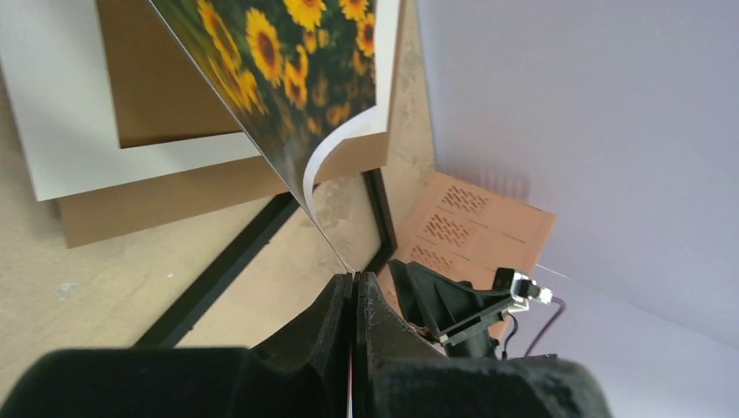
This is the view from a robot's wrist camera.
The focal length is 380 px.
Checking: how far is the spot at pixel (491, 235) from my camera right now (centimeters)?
74.3 cm
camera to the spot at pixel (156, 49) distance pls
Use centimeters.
25.9 cm
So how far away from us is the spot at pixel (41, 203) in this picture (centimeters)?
25.3 cm
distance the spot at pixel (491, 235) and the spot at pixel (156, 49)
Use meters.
0.639 m
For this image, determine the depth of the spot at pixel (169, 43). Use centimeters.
26.5 cm
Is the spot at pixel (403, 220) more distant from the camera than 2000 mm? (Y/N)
N
